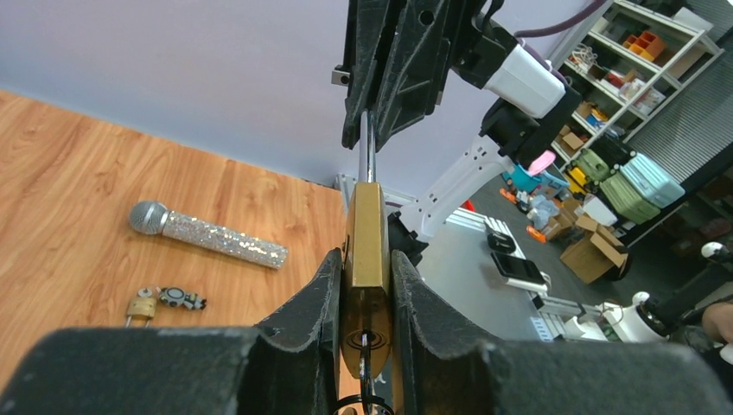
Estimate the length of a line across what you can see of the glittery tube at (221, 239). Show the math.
Real size ~ 18.4 cm
Edge pixels: (165, 222), (284, 260)
Size in pixels = sqrt((284 - 165)**2 + (260 - 222)**2) = 125 px
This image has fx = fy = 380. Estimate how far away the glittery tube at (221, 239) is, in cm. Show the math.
Depth = focal length * real size / size in pixels = 380 * 18.4 / 125 = 55.9 cm
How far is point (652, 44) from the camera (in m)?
3.80
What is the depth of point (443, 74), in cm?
25.4
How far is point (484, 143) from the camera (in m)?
0.58
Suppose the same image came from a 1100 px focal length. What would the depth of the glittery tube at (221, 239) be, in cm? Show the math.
Depth = focal length * real size / size in pixels = 1100 * 18.4 / 125 = 161.9 cm
